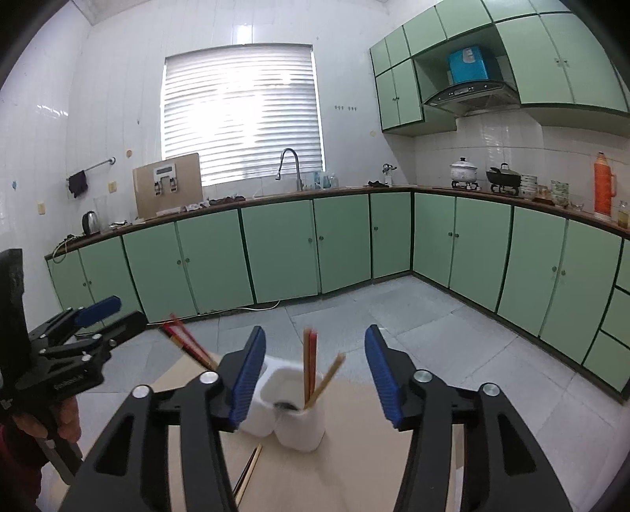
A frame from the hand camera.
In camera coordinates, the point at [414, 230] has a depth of 1.93 m.
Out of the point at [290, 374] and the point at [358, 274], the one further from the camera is the point at [358, 274].
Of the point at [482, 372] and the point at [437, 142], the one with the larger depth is the point at [437, 142].
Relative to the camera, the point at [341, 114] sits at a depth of 1.97 m.
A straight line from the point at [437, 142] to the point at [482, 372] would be 2.13 m long.
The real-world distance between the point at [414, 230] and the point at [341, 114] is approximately 1.29 m.
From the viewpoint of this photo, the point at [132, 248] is 1.28 m away.
